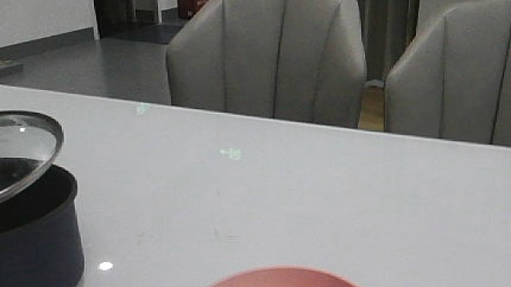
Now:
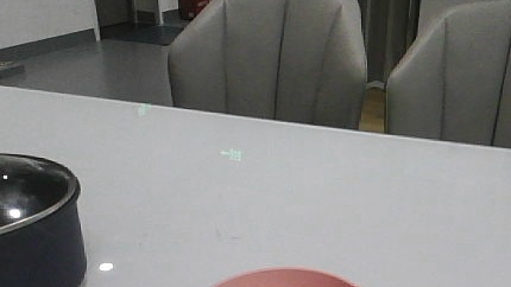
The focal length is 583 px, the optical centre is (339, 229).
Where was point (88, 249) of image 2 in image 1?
[86, 248]
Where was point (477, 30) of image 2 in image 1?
[476, 28]
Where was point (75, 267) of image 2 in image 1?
[73, 266]
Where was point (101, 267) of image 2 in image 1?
[100, 266]
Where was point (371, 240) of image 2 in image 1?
[370, 238]
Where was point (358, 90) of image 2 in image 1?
[357, 89]
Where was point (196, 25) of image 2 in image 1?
[195, 23]
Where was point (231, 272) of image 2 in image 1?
[229, 271]
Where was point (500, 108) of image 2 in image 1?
[500, 106]
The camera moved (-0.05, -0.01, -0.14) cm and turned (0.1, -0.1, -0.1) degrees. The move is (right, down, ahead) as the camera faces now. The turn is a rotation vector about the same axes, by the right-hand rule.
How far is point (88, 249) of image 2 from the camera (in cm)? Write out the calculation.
In image 1: (86, 248)
Lens distortion: small
With the camera's turn undone = (86, 248) rotated by (-0.1, 0.1, 0.1) degrees = (87, 249)
Disparity in x = 87 − 88 = -1 px, too small to triangulate
Depth by eye ≈ 57.0 cm
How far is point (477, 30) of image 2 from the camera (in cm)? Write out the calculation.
In image 1: (476, 28)
Lens distortion: small
With the camera's turn undone = (476, 28) rotated by (-0.1, 0.1, 0.1) degrees = (477, 29)
Disparity in y = 29 − 30 = -1 px, too small to triangulate
Depth by eye ≈ 126.9 cm
